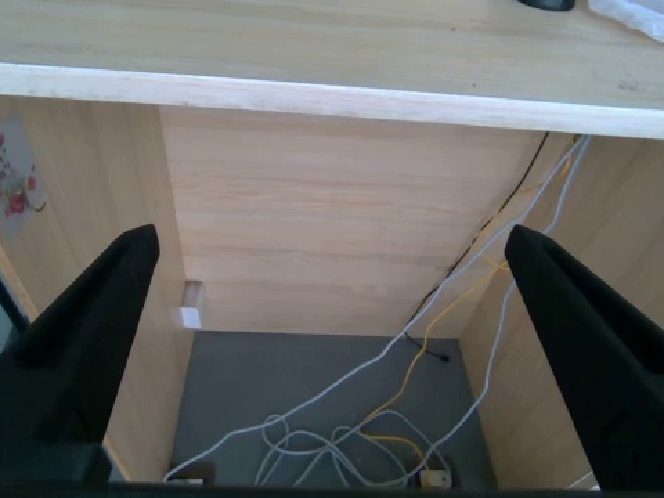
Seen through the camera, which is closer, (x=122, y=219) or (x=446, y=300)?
(x=122, y=219)

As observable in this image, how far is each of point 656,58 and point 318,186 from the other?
636mm

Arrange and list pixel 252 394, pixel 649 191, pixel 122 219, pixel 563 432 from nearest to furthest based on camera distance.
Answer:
1. pixel 122 219
2. pixel 649 191
3. pixel 563 432
4. pixel 252 394

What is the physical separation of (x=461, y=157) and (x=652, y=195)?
12.20 inches

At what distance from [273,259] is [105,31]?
2.631 feet

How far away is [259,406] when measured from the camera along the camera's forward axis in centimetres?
111.3

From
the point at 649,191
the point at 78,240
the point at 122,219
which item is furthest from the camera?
the point at 649,191

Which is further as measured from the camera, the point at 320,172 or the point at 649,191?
the point at 320,172

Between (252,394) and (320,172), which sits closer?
(320,172)

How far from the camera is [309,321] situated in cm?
124.0

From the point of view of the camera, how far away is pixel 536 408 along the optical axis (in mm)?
964

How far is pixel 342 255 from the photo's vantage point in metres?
1.066

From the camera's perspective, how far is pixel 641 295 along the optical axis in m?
0.725

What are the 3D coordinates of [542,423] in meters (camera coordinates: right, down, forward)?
(0.424, 0.355, 0.938)

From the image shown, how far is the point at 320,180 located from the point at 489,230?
0.396m

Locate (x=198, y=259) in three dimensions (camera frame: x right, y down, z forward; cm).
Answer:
(-31.2, 2.6, 104.2)

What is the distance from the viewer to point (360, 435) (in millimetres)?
1107

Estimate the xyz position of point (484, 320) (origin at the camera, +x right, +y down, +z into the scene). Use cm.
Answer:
(38.4, 18.3, 117.4)

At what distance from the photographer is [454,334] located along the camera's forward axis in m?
1.297

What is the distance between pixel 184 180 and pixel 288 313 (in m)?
0.481

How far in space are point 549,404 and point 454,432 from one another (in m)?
0.300

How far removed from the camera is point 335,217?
98.5 centimetres

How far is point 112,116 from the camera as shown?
57.4cm
